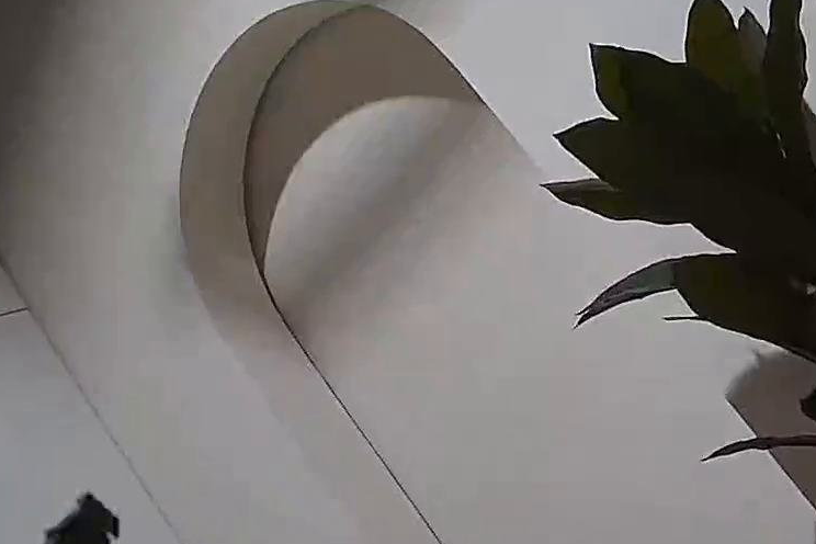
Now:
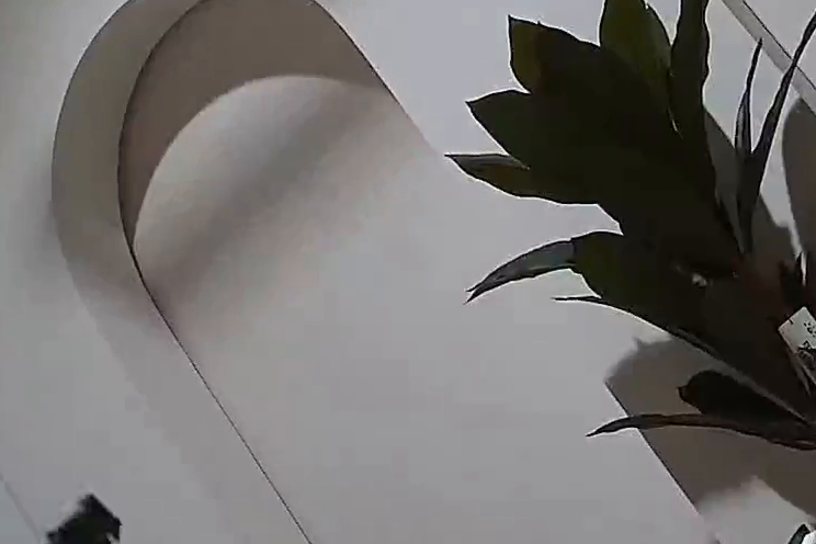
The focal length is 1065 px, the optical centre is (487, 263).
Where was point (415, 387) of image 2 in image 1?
[540, 400]
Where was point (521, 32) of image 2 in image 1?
[605, 57]
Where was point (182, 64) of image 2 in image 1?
[296, 93]
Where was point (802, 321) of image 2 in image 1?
out of view
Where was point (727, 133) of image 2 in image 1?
out of view
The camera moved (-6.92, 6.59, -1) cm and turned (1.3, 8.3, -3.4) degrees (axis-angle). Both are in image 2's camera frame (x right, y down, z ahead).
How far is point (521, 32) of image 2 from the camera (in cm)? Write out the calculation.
In image 1: (605, 57)
Lens distortion: small
Without the rotation = (605, 57) rotated by (-1.3, -8.3, 3.4) degrees = (461, 86)
Shift in x = 461 − 521 = -60 px
Pixels from centre = 461 − 487 = -26 px
Depth = (focal length × move right − pixels from centre × move ahead) / shift = (1065 × (-6.92) − (-26) × (-1)) / (-60) = (-7369.8 − 26) / (-60) = -7395.8 / (-60) = 123.3 cm
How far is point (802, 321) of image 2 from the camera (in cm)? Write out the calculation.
In image 1: out of view, so can't triangulate
Depth ≈ 133.9 cm
